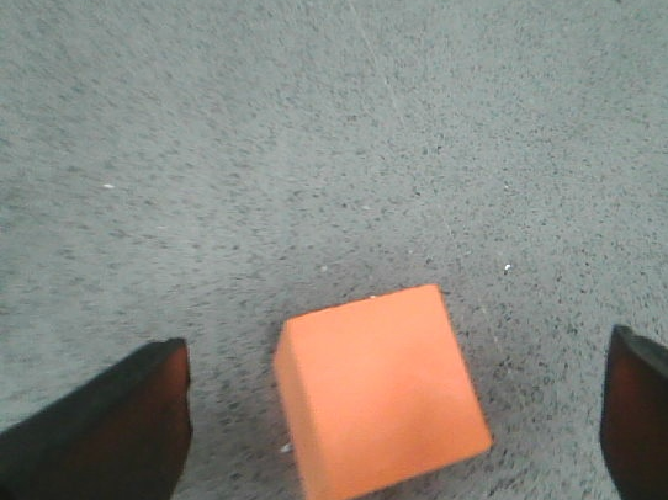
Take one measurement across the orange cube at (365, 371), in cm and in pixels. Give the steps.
True span ≈ 6.0 cm
Edge pixels: (344, 306), (401, 479)
Apparent span = √((401 − 344)² + (479 − 306)²) = 182 px
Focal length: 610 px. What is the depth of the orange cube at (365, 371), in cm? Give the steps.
Distance = focal length × true span ÷ apparent span = 610 × 6.0 ÷ 182 = 20.1 cm
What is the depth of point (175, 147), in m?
0.30
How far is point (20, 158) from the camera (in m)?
0.27
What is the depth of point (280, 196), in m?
0.30
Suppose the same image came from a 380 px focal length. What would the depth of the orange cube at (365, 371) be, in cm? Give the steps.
Distance = focal length × true span ÷ apparent span = 380 × 6.0 ÷ 182 = 12.5 cm
